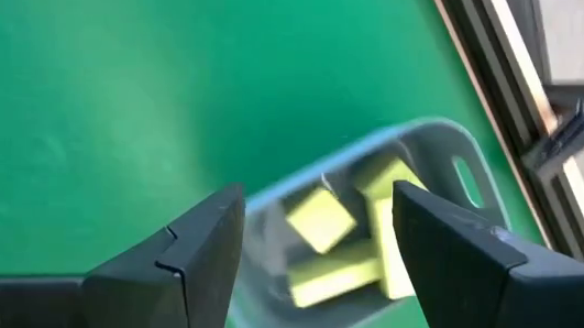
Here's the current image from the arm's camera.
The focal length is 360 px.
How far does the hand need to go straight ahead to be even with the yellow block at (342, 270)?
About 8.5 cm, forward only.
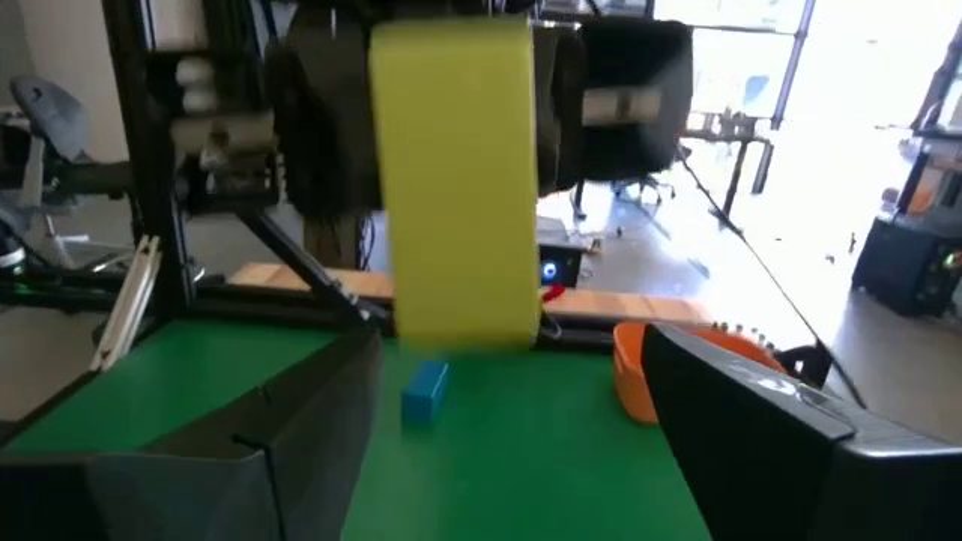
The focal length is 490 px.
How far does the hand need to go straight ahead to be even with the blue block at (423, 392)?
About 27.9 cm, forward only.
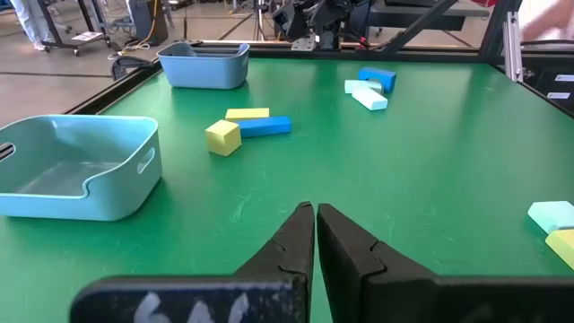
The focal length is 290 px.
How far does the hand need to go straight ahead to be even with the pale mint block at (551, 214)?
About 16.4 cm, forward only.
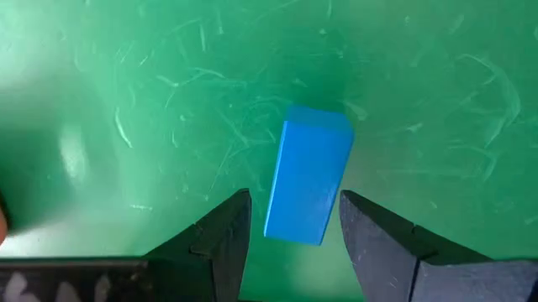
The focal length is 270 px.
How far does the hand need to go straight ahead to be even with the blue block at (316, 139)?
About 0.6 cm, forward only.
